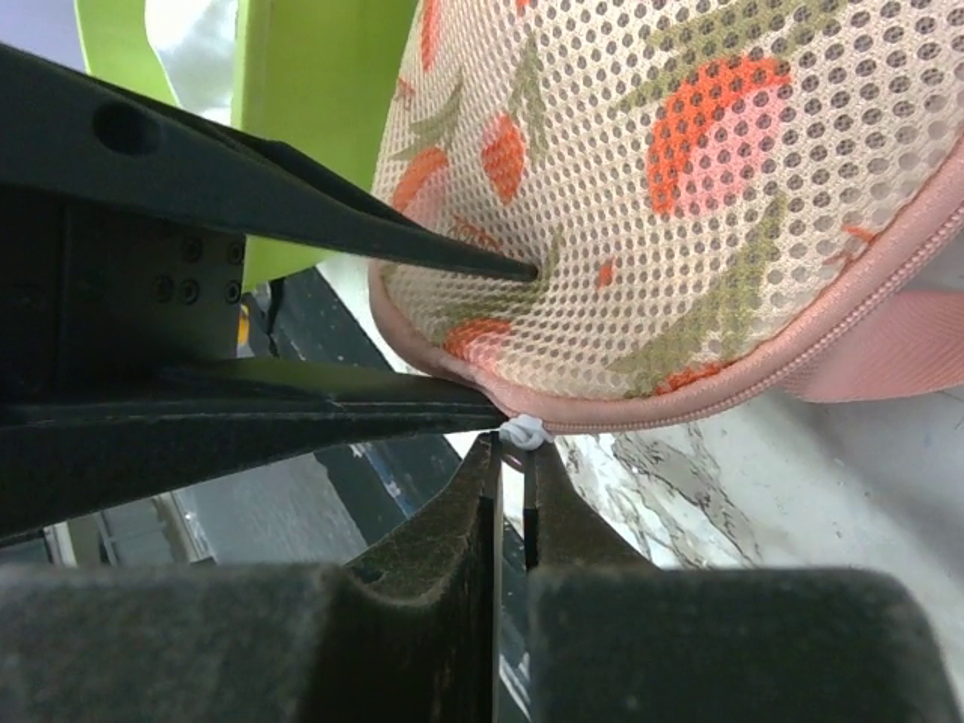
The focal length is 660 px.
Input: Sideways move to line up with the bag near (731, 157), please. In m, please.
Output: 0.035 m to the right
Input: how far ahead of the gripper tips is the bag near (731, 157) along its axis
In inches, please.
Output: ~0.3 in
